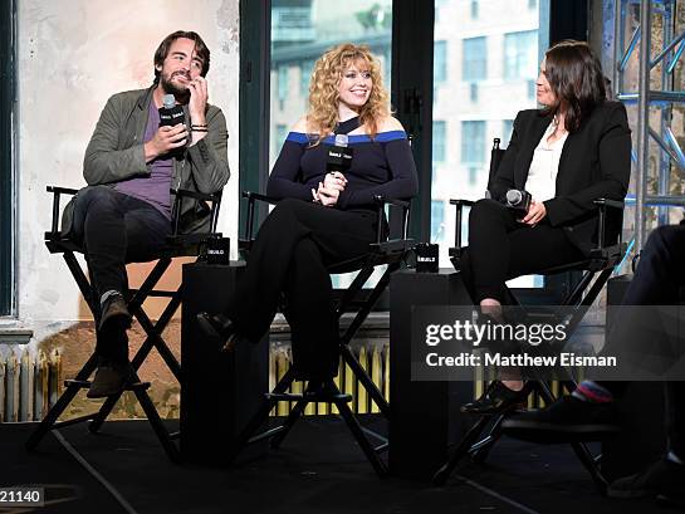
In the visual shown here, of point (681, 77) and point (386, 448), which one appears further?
point (681, 77)

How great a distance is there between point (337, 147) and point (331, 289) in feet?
2.57

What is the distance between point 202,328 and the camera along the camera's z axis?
7.22 meters

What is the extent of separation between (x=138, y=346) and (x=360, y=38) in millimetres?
1756

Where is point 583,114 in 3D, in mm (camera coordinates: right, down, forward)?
(828, -487, 7670)

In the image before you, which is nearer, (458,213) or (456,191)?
(458,213)

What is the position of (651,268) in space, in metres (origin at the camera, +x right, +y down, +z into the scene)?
(0.85, 0.03, 6.15)

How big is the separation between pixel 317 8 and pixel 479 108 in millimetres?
1024

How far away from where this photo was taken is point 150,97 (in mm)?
8548

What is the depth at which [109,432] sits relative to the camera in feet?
29.0

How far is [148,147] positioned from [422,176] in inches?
95.8

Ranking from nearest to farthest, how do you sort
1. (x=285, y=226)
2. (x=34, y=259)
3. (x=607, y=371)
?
(x=607, y=371) < (x=285, y=226) < (x=34, y=259)

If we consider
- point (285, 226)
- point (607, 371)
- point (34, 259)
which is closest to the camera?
point (607, 371)

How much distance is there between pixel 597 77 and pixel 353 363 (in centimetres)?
129

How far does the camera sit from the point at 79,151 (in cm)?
949

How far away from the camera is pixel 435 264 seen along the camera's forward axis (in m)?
7.32

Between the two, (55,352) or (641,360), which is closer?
(641,360)

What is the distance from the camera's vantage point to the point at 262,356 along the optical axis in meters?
8.05

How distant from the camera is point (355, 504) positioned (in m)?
6.63

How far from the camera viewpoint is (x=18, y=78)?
9362 millimetres

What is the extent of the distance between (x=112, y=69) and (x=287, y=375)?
2301 mm

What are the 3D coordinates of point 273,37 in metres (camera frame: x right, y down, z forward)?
(-0.31, -0.98, 9.97)

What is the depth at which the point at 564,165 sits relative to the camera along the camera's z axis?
25.0ft
